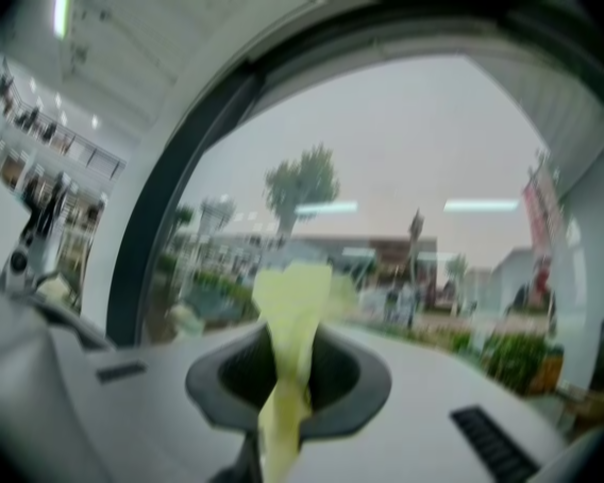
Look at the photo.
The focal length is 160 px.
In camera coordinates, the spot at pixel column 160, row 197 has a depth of 51.1 centimeters.
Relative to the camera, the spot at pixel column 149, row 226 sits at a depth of 48.4 centimeters.
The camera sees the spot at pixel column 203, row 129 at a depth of 62.5 centimeters.
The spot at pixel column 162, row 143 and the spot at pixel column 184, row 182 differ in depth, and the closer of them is the spot at pixel column 184, row 182.
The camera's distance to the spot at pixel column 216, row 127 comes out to 67.7 centimeters.
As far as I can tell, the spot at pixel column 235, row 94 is 73.1 centimeters from the camera.
